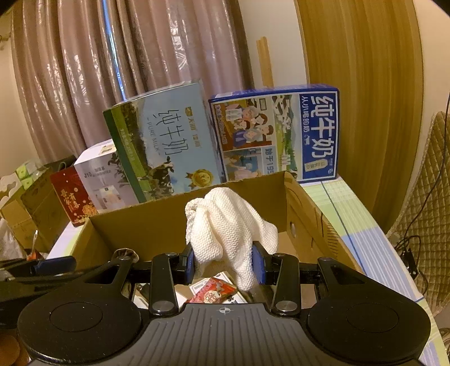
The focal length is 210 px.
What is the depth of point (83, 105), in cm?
112.8
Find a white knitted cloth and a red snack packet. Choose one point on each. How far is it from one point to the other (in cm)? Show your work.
White knitted cloth: at (228, 228), depth ≈ 12.8 cm
Red snack packet: at (211, 293), depth ≈ 25.3 cm
Difference in the image plane ≈ 10.9 cm
Depth difference = 25.3 − 12.8 = 12.5 cm
Distance = √(difference in the image plane² + depth difference²) = √(10.9² + 12.5²) = 16.6 cm
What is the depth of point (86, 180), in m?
0.43
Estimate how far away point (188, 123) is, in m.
0.38
